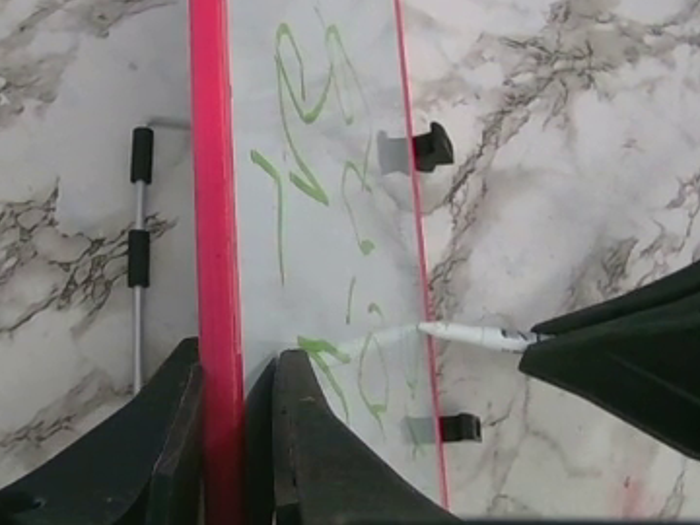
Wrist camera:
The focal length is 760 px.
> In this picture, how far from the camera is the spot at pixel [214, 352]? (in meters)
0.12
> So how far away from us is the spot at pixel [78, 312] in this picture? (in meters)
0.33
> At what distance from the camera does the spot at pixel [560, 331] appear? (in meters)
0.33
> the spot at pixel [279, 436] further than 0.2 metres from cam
No
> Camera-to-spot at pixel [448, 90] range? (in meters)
0.47
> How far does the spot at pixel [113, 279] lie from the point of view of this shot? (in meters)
0.34
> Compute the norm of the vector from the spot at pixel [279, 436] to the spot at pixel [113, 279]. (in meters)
0.26
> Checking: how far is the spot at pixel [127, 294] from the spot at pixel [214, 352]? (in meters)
0.24
